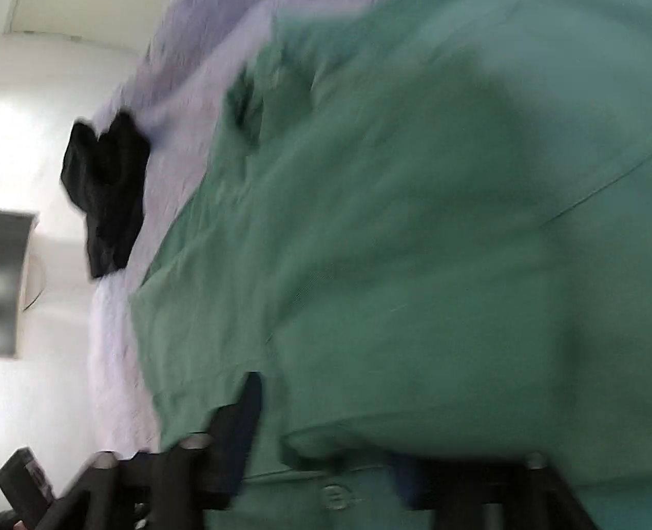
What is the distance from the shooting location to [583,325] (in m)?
0.069

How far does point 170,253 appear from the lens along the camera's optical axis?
273 mm

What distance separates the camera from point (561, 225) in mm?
77

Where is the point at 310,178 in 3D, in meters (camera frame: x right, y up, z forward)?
(-0.007, 0.042, 0.149)

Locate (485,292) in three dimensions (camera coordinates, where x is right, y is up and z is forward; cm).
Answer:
(4.9, -0.7, 8.9)

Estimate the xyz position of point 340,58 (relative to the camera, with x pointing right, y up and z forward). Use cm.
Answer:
(0.8, 11.4, 14.7)

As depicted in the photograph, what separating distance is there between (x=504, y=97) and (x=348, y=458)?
0.160 m

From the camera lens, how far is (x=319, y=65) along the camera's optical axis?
0.520ft

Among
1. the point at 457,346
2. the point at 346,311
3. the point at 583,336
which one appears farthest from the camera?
the point at 346,311

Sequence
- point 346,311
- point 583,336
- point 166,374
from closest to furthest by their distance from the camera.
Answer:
point 583,336
point 346,311
point 166,374

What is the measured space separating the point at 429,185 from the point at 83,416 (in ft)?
5.222

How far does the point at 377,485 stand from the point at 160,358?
23.7cm

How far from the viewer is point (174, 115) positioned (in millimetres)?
360

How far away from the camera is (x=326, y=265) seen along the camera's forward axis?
0.136 meters

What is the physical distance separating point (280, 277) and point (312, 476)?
0.102m

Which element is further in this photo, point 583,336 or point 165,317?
point 165,317

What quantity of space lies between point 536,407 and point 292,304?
11.3 cm

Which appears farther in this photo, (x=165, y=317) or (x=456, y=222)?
(x=165, y=317)

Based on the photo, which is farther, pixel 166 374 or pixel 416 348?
pixel 166 374

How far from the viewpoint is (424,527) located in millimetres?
87

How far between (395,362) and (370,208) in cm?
5.9

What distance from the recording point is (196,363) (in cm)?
21.6

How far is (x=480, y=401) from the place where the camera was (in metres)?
0.083
